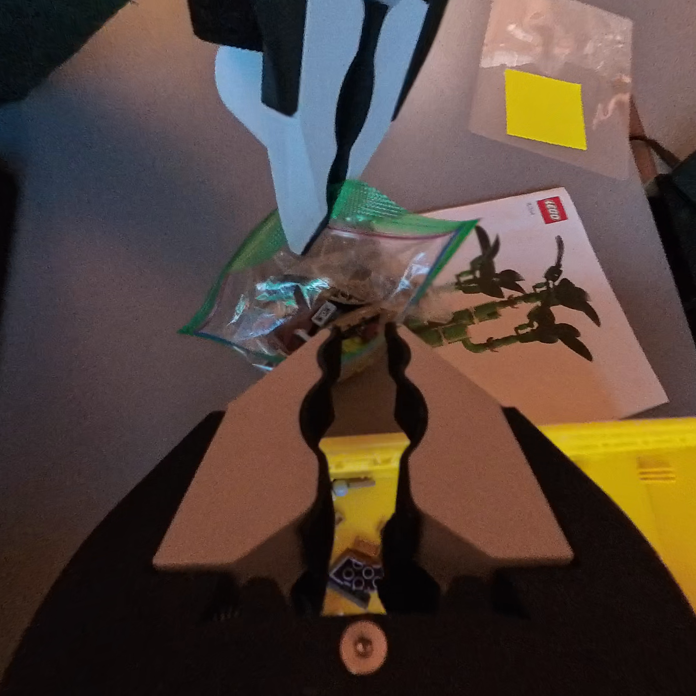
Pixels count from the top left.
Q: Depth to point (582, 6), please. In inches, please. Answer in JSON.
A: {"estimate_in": 16.9}
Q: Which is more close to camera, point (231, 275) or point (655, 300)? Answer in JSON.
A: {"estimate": "point (231, 275)"}
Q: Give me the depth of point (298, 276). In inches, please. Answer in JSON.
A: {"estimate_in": 7.6}
